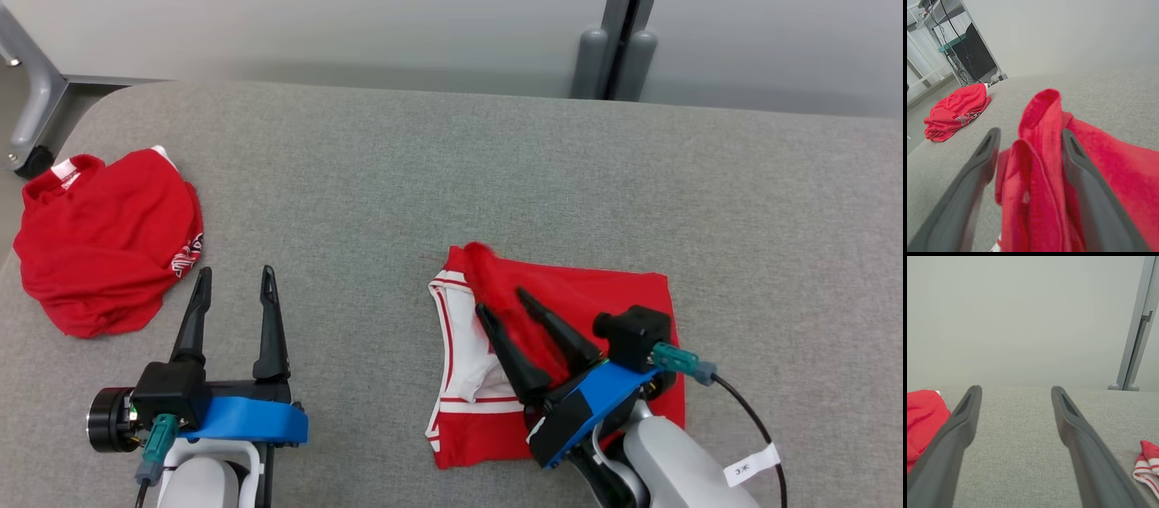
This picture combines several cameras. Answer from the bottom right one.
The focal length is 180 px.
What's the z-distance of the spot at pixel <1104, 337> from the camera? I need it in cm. Approx. 63.1 centimetres.
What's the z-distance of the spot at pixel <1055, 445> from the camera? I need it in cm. Approx. 25.7 centimetres.
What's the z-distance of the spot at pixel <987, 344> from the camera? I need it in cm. Approx. 67.2 centimetres.
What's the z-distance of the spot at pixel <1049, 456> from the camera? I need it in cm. Approx. 24.1 centimetres.
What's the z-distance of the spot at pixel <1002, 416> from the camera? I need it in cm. Approx. 31.7 centimetres.
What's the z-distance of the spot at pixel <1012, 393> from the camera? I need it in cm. Approx. 40.2 centimetres.
